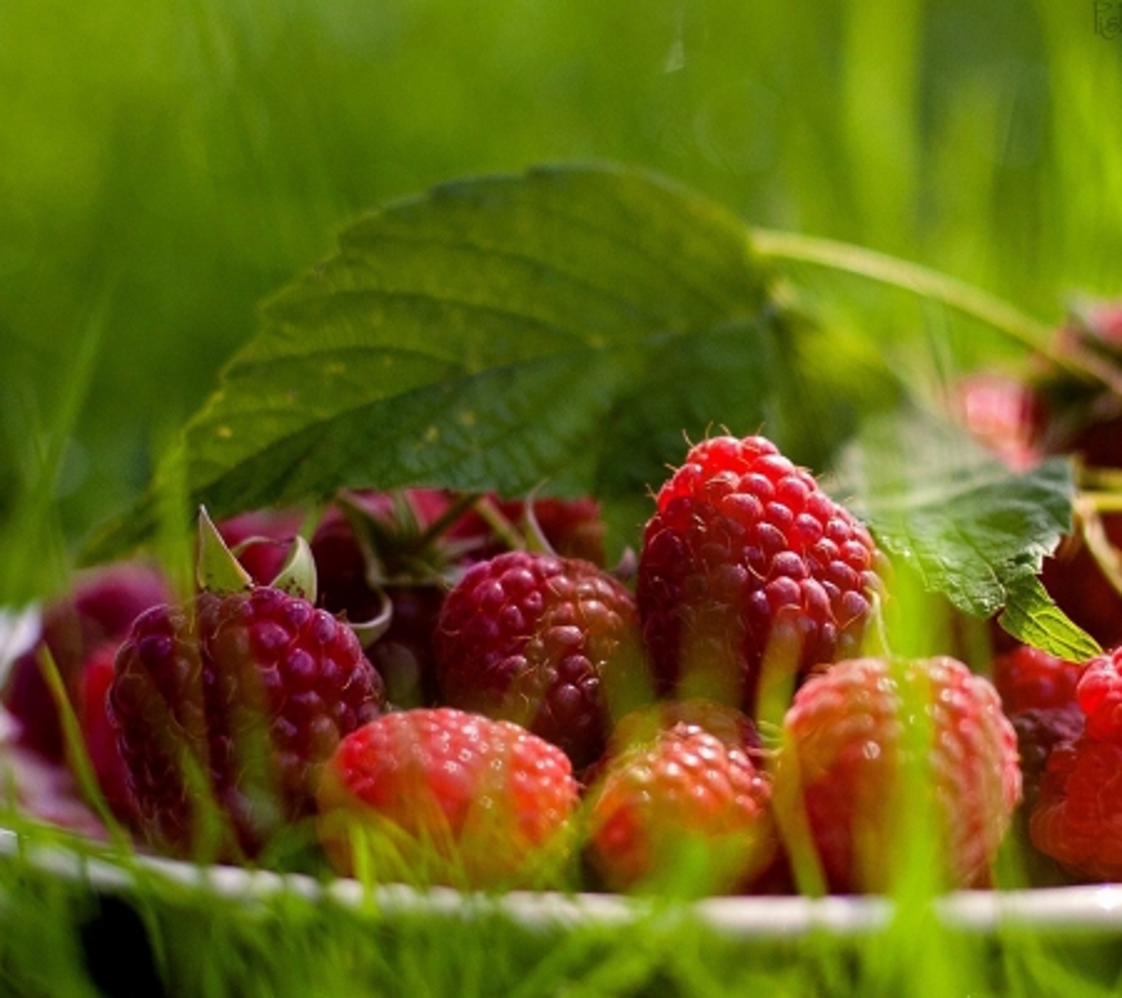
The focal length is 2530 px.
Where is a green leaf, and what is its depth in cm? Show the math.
Pixel: (494, 348)
Edges: (91, 552), (764, 283)
Size in pixels = √((764 - 91)² + (552 - 283)²) = 725 px
Physical size ≈ 6.2 cm
Depth = focal length × physical size / size in pixels = 2530 × 6.2 / 725 = 21.6 cm
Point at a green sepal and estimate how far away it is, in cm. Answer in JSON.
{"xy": [218, 562], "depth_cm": 18.4}
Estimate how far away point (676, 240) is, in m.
0.231
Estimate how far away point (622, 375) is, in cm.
22.2
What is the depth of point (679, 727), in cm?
17.3
